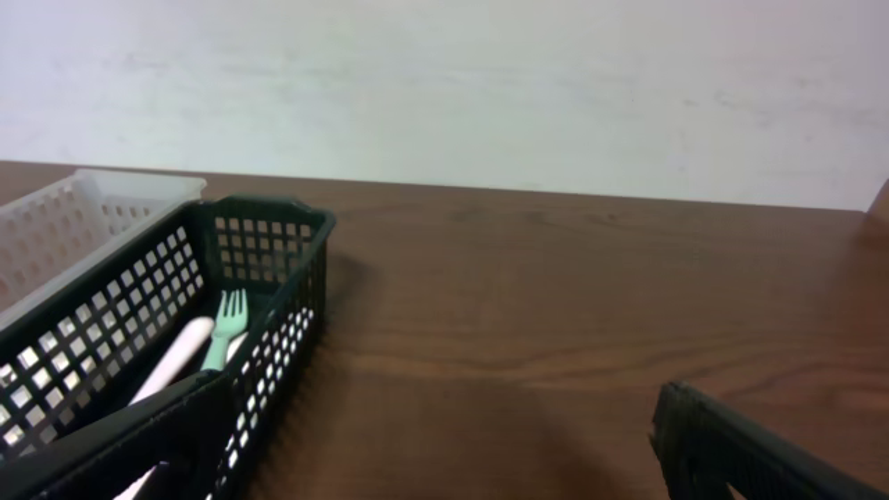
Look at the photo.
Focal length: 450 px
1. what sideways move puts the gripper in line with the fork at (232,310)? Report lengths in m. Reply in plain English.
The left/right displacement of the fork at (232,310) relative to the tool tip is 0.170 m to the left.
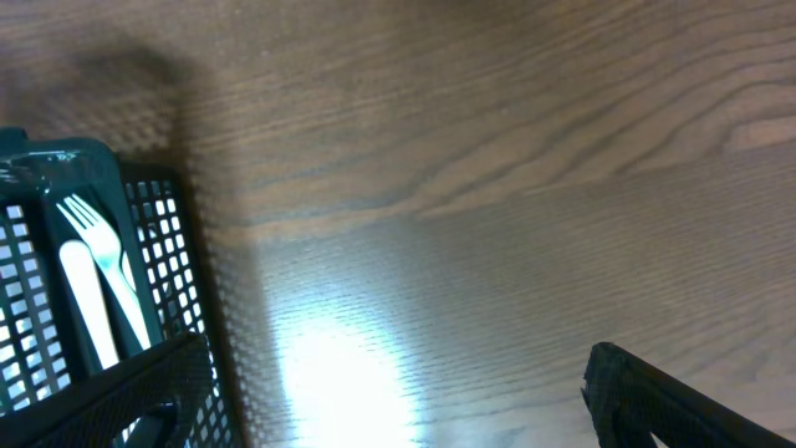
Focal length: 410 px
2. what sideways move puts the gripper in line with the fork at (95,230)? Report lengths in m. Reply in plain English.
The left/right displacement of the fork at (95,230) relative to the tool tip is 0.214 m to the left.
